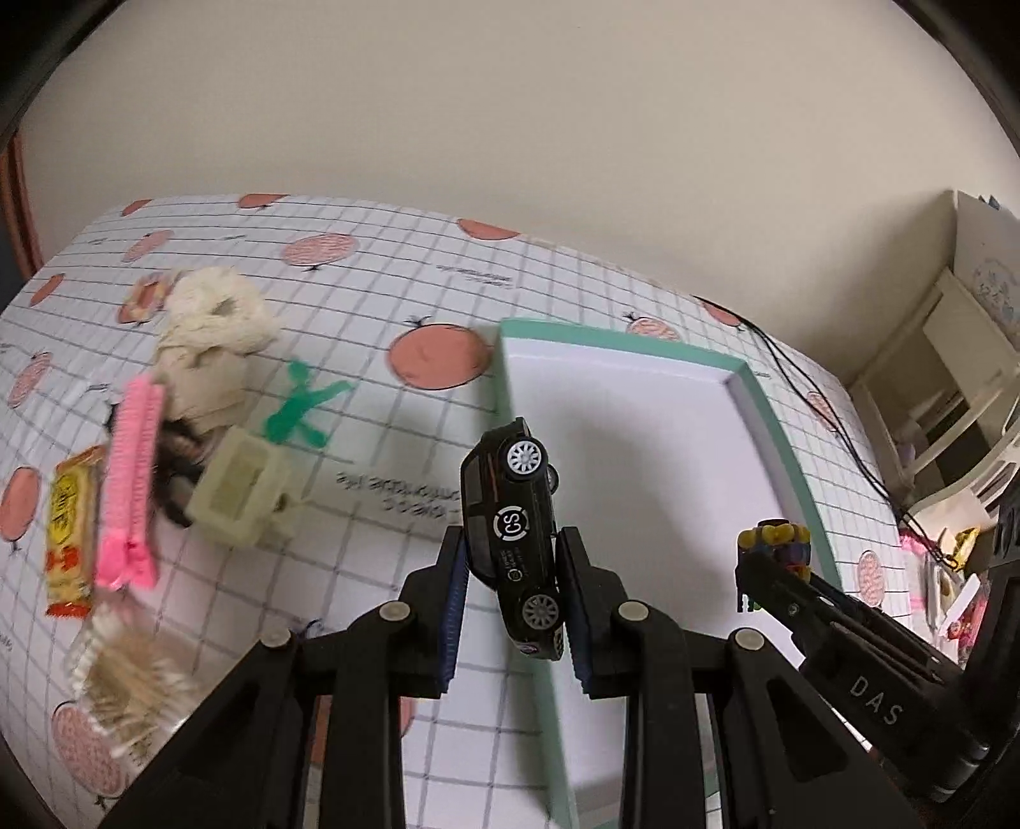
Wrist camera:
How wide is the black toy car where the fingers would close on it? about 2.4 cm
